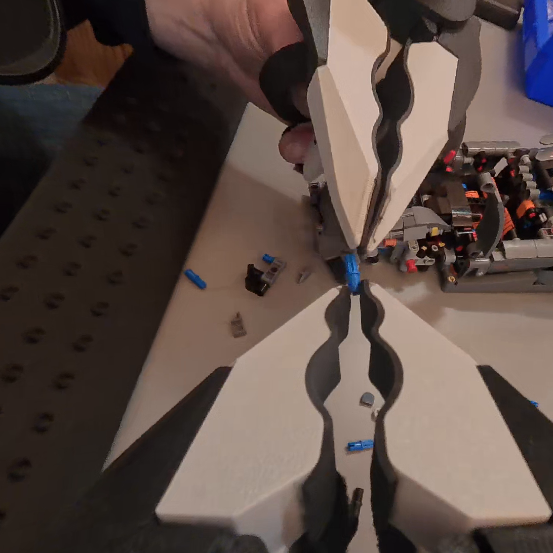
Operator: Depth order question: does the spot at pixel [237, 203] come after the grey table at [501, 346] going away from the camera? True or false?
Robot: True
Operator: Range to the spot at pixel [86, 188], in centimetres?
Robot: The camera is separated from the spot at pixel [86, 188] by 30.2 cm.
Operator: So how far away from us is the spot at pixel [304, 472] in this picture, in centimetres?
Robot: Along the camera's viewing axis, the spot at pixel [304, 472] is 6.7 cm out.
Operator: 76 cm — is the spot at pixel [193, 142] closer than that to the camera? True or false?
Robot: True
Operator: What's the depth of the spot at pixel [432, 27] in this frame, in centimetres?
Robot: Along the camera's viewing axis, the spot at pixel [432, 27] is 18.2 cm out.
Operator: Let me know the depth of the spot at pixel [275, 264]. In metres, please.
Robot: Measured from the camera, the spot at pixel [275, 264] is 0.293 m away.
